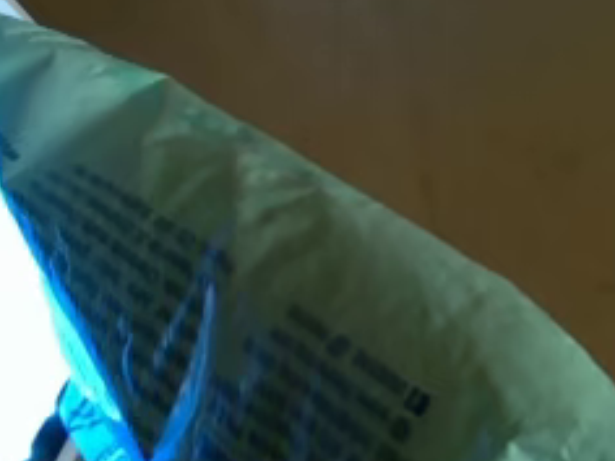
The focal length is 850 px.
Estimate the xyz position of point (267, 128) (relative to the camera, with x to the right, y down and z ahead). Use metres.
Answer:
(-0.010, -0.026, 0.220)

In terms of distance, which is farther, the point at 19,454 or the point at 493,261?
the point at 493,261

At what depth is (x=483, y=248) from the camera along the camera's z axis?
22.9 cm

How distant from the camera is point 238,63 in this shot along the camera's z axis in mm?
210

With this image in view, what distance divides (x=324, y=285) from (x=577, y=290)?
0.549ft

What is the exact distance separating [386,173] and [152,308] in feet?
0.455

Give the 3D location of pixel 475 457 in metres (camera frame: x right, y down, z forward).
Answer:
(0.014, 0.019, 0.069)

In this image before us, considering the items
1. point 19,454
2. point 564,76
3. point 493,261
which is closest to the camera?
point 19,454

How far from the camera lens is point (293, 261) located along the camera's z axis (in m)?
0.083

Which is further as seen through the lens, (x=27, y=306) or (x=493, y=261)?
(x=493, y=261)

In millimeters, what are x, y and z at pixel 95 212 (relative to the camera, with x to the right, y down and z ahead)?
(-24, -2, 96)

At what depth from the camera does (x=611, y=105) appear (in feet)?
0.641

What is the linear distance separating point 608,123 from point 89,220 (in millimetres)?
142

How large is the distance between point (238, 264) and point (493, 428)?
0.098 feet

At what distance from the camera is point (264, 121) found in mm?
219

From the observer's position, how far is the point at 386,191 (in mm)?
224

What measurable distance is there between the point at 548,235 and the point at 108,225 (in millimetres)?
154

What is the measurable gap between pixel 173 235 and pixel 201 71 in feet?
0.428

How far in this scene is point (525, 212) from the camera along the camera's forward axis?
0.719 feet

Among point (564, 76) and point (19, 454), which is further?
point (564, 76)

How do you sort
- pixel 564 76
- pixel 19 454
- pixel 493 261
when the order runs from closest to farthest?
pixel 19 454 → pixel 564 76 → pixel 493 261

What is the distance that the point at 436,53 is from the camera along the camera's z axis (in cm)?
19.7

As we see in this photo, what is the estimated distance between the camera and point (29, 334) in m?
0.148
